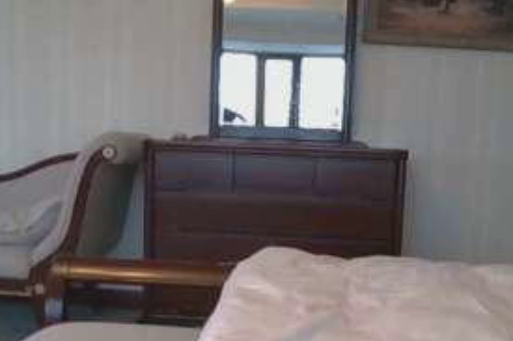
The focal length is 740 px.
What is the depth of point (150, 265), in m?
1.849
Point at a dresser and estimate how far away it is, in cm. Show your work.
Location: (226, 200)
Opposite edges: (146, 197), (401, 206)
Span in the image = √((401 − 146)² + (206 − 197)²) = 255 px
True span ≈ 113.2 cm
Depth = focal length × true span ÷ span in the image = 740 × 113.2 ÷ 255 = 328.5 cm
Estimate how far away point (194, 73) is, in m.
3.665
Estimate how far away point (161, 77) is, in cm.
367.3
